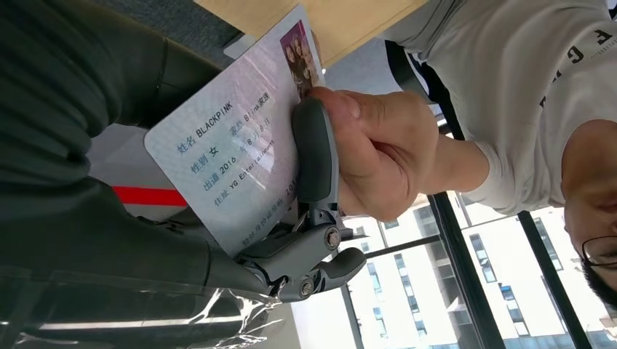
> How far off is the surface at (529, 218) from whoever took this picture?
That's 290.6cm.
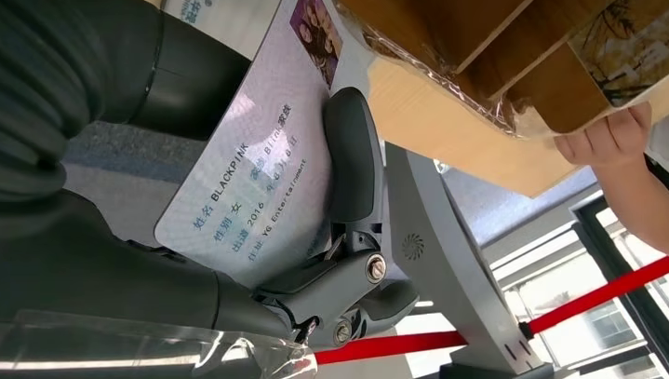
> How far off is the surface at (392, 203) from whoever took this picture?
That's 147.1cm.
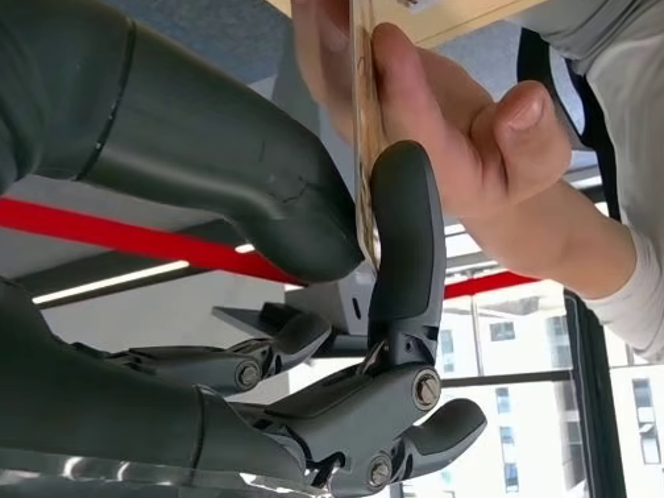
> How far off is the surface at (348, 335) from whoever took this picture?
That's 118.3cm.
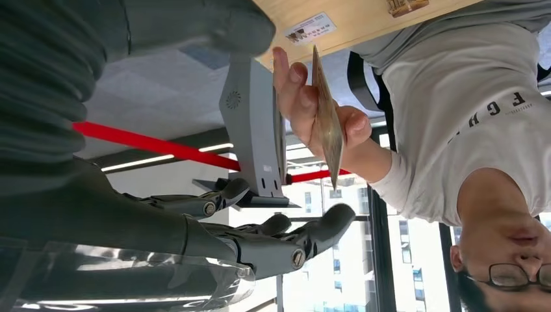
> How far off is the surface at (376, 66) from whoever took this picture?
That's 87.4cm.
